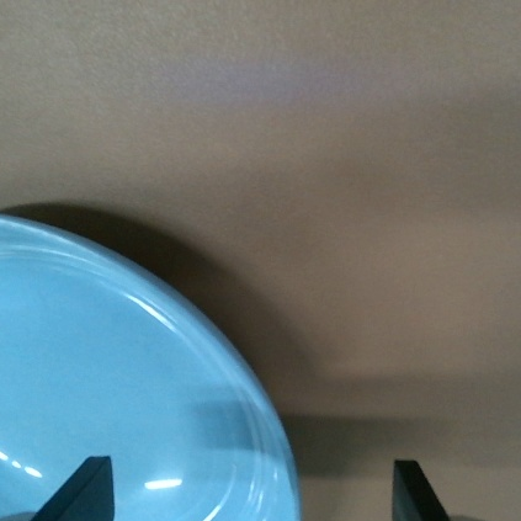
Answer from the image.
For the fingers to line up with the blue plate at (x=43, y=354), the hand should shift 8.3 centimetres left.
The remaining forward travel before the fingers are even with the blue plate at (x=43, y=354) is 2.3 centimetres.
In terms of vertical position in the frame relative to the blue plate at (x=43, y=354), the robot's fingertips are further down.
